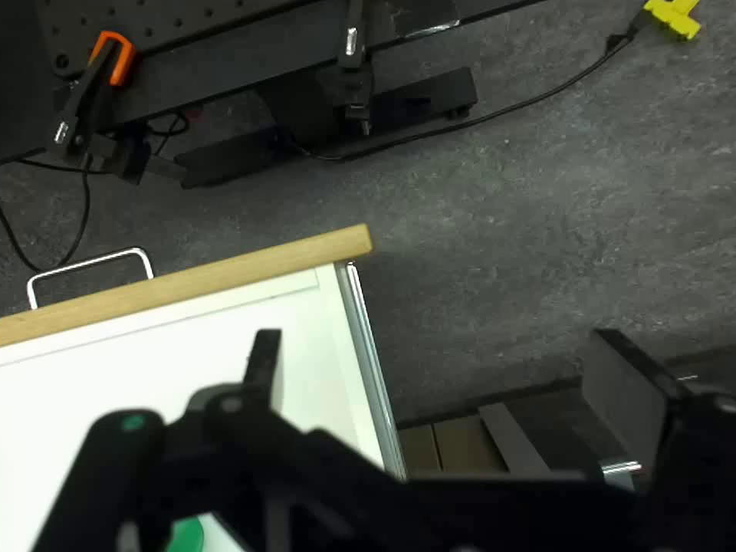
The straight-line distance between the surface at (88, 410) and the surface at (690, 76) is 122.8cm.
Relative to the camera, the surface at (88, 410) sits at a depth of 49.4cm.
Measured point to point, the surface at (392, 291) and the surface at (592, 455) are 57.3cm apart.
